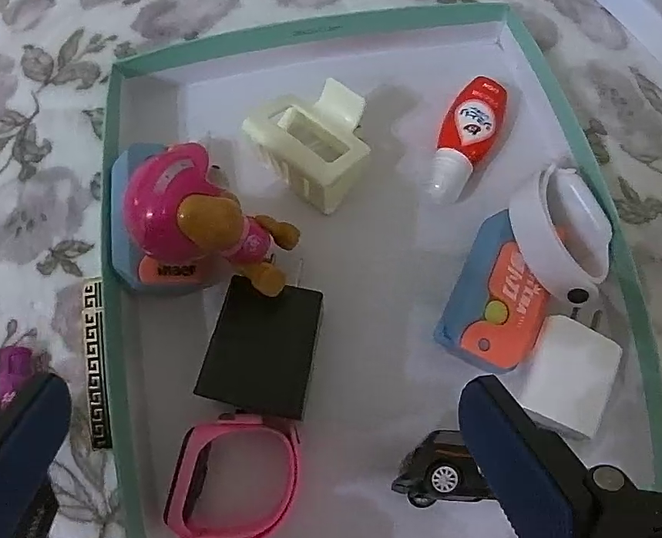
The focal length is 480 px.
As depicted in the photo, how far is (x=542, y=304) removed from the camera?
186 mm

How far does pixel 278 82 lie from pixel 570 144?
16.0 centimetres

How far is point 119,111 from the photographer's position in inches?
8.63

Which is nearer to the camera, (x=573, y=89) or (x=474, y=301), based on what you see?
(x=474, y=301)

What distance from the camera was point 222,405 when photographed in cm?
19.5

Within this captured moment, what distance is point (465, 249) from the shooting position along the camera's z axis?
0.708ft

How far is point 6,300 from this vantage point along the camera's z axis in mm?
208

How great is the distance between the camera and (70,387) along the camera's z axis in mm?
197

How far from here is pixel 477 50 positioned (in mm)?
251

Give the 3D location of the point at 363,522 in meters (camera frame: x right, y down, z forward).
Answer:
(0.017, 0.107, 0.181)

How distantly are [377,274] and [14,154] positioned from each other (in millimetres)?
224

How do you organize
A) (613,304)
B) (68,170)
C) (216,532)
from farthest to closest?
(68,170) > (613,304) > (216,532)

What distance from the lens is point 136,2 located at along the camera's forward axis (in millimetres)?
269

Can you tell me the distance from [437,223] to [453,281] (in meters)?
0.03

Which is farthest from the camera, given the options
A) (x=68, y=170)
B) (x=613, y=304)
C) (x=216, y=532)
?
(x=68, y=170)

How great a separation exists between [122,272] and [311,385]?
0.09 meters

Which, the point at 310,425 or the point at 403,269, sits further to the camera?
the point at 403,269

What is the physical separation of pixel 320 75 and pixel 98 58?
145 mm

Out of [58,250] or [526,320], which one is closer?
[526,320]

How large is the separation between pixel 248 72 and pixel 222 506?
0.22 m

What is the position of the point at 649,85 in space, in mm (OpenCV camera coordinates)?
(225, -118, 254)

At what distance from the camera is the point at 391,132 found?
23.3cm

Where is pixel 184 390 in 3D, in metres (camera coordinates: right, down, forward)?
(-0.063, 0.054, 0.196)
